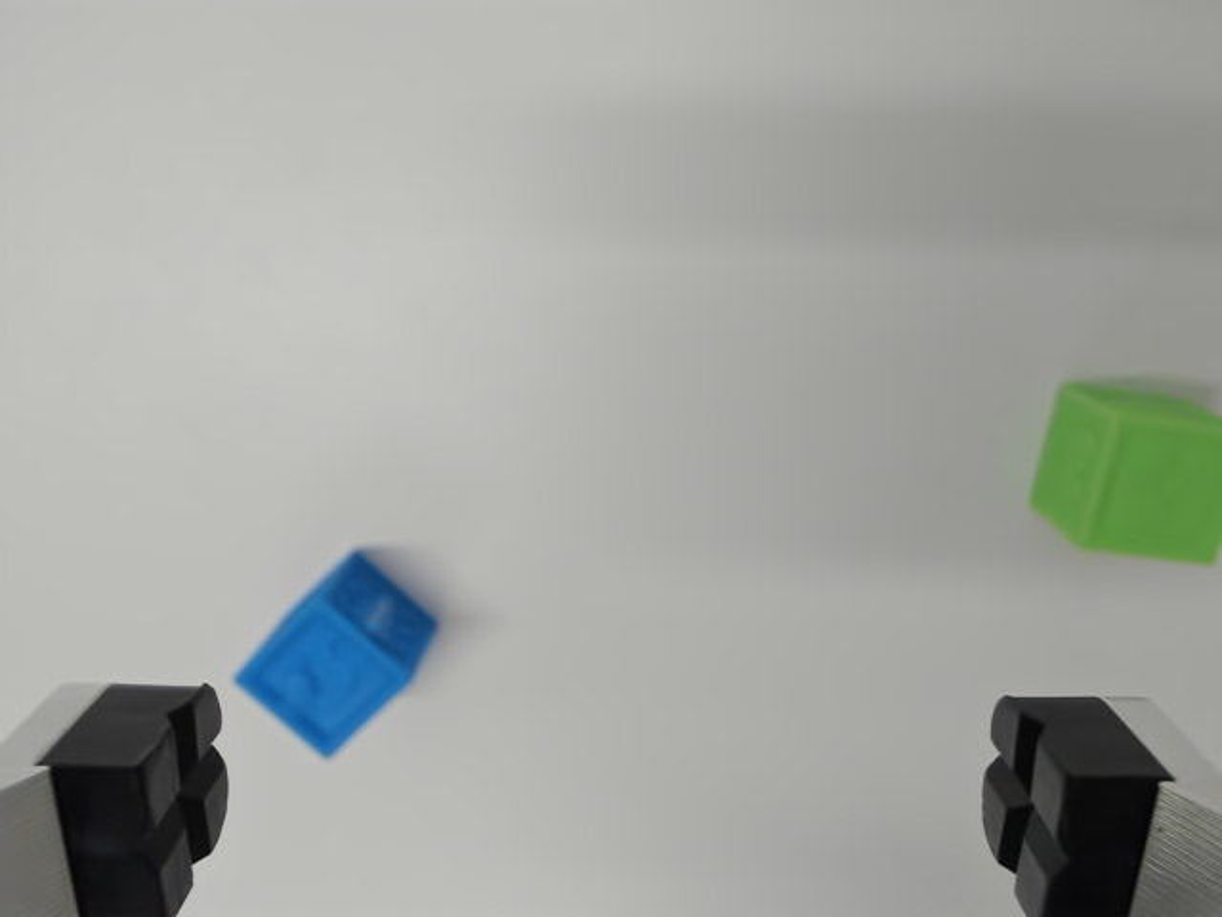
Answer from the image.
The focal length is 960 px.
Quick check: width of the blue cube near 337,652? 75 mm
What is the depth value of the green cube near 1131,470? 370 mm
